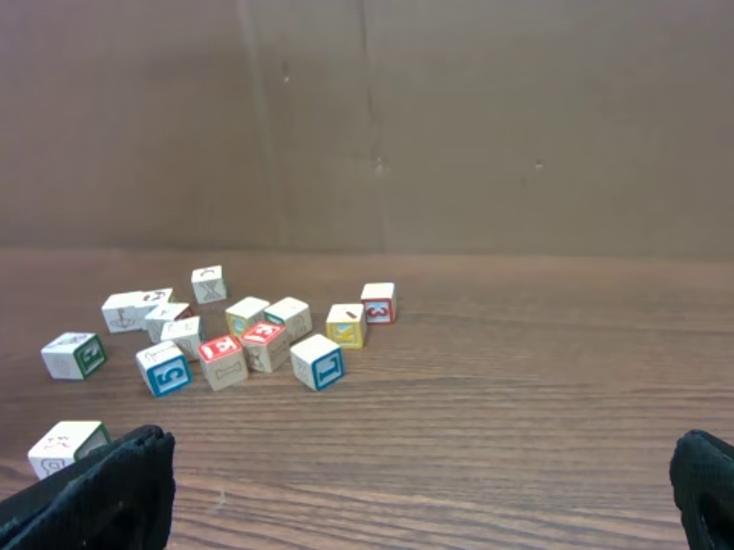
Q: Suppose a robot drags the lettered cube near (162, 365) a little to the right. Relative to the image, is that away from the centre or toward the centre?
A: toward the centre
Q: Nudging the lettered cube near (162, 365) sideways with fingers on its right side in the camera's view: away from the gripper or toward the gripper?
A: away from the gripper
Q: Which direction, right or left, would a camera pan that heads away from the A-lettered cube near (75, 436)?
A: right
